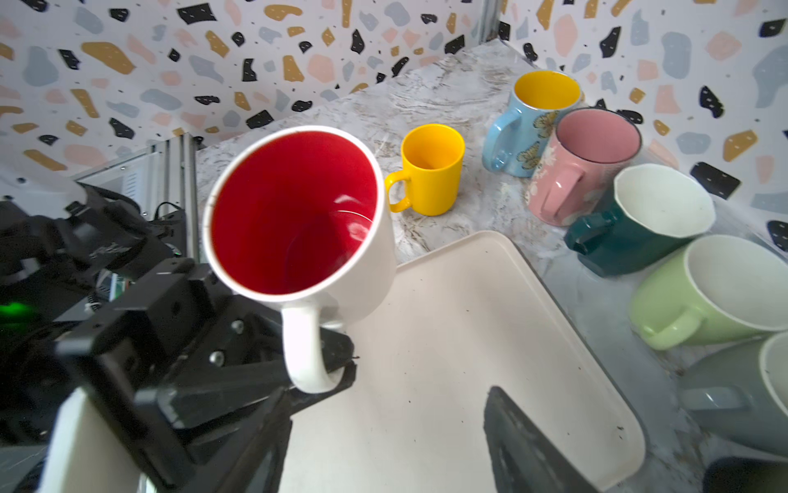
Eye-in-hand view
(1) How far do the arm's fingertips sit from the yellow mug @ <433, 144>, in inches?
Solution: The yellow mug @ <433, 144> is 14 inches away.
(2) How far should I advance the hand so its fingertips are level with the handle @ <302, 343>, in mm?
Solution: Around 26 millimeters to go.
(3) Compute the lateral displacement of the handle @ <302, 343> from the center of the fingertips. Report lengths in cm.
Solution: Should be 3 centimeters to the left.
